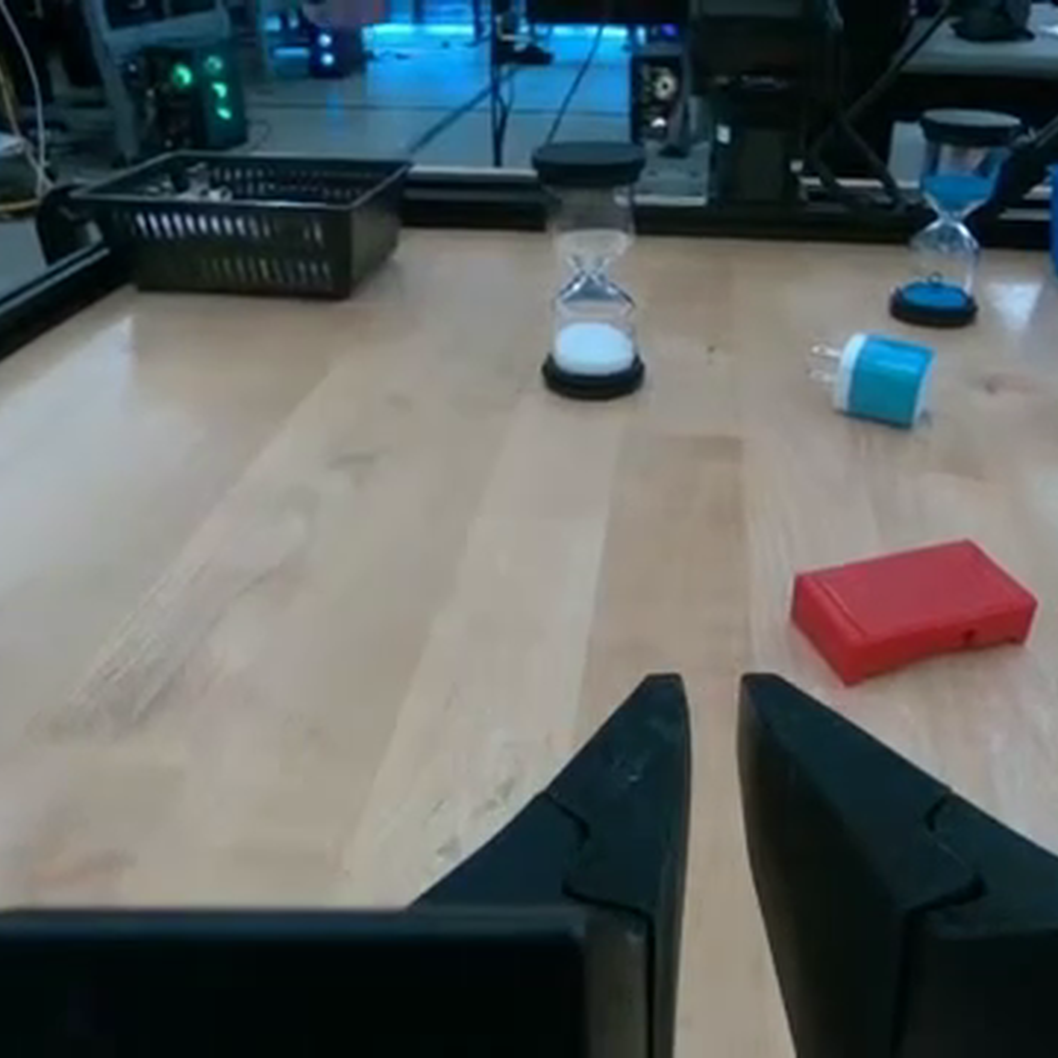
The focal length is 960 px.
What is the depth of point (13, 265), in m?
3.054
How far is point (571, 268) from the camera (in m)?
0.407
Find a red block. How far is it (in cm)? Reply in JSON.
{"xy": [918, 606], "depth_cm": 26.8}
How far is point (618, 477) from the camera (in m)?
0.358
